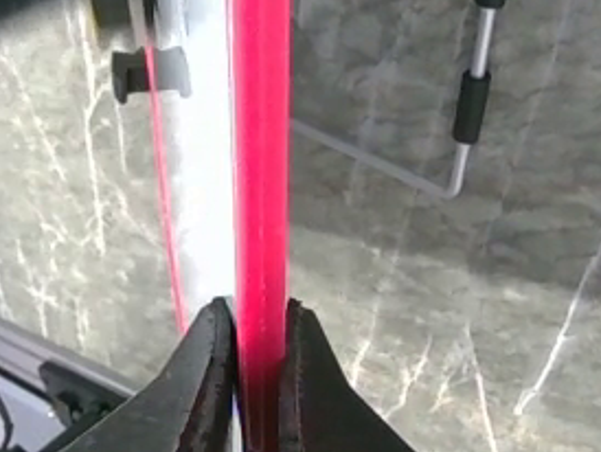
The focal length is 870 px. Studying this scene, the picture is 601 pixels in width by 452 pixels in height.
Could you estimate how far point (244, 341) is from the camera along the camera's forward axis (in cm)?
11.8

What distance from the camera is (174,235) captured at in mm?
492

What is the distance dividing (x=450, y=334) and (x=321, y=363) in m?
0.28

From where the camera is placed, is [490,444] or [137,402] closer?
[137,402]

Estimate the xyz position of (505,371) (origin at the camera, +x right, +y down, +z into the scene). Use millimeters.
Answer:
(89, 63, 375)

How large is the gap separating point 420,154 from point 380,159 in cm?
2.0

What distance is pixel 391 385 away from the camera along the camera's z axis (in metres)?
0.43

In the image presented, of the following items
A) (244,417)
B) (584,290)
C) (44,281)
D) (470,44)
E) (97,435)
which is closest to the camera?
(97,435)

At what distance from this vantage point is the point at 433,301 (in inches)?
15.06

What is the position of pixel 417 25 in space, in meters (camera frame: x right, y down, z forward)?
(0.043, -0.073, 0.314)

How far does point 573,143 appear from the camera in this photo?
11.70 inches

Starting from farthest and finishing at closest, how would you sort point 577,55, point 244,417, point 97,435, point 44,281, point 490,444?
point 44,281 > point 490,444 > point 577,55 > point 244,417 > point 97,435

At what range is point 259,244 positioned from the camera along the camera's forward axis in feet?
0.38

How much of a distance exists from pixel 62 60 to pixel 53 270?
0.20 metres

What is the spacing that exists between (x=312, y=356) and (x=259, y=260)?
1.5cm

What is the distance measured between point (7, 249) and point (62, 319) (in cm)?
6.9

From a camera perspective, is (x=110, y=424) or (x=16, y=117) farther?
(x=16, y=117)

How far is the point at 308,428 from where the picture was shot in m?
0.09

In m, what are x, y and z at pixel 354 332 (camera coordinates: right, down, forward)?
(0.027, 0.053, 0.431)

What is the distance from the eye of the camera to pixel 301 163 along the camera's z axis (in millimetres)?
393

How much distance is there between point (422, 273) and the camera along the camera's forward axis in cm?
37.8

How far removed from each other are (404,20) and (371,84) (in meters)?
0.03

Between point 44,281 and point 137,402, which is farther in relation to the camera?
point 44,281
